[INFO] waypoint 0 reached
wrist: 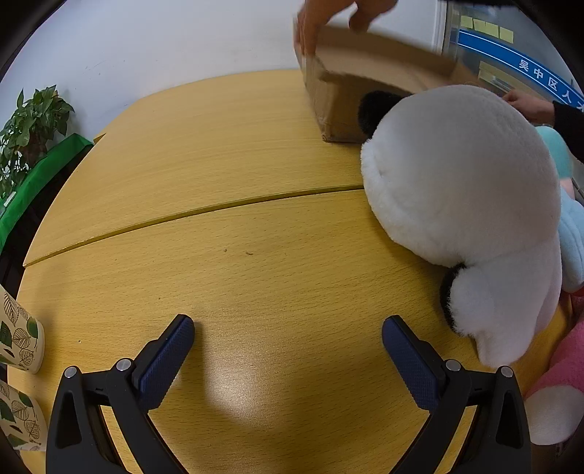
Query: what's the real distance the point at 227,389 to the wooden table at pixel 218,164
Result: 8 inches
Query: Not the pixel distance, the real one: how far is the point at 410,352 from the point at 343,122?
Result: 9 inches
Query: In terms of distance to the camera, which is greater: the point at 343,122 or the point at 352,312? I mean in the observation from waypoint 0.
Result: The point at 343,122
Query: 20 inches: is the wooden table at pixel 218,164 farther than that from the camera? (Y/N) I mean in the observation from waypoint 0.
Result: N
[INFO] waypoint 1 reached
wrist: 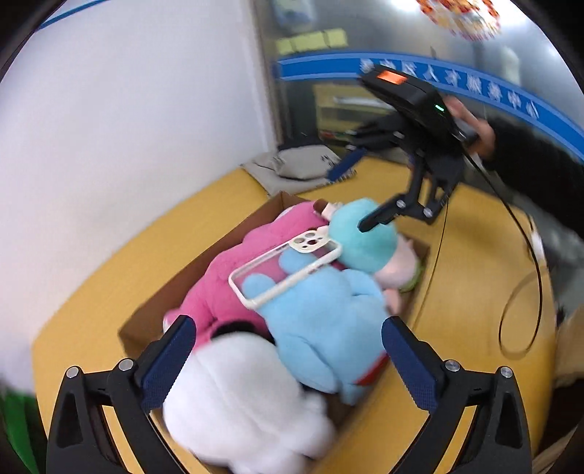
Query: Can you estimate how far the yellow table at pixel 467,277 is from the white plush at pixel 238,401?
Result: 19 inches
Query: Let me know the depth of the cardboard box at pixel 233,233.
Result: 18 inches
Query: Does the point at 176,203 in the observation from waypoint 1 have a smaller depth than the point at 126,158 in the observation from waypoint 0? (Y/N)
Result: N
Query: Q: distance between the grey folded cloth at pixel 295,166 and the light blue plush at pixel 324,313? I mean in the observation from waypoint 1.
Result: 23 inches
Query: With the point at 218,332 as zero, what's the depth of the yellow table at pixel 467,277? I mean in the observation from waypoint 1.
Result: 4 inches
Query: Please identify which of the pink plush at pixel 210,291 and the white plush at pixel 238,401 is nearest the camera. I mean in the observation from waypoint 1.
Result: The white plush
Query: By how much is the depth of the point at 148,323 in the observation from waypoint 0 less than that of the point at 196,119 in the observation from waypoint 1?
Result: 22 inches
